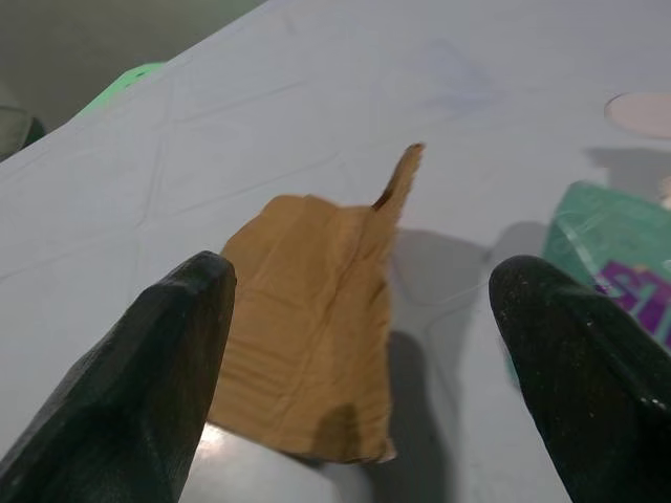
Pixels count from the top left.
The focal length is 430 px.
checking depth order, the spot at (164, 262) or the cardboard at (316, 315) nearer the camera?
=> cardboard at (316, 315)
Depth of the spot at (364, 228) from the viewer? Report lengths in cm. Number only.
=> 19
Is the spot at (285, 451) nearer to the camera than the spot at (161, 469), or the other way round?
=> spot at (161, 469)
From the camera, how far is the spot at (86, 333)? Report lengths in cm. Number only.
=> 18
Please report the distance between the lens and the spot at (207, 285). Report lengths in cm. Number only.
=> 8
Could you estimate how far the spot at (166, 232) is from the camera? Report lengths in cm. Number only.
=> 22
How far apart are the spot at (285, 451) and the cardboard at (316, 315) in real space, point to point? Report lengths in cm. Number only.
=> 5
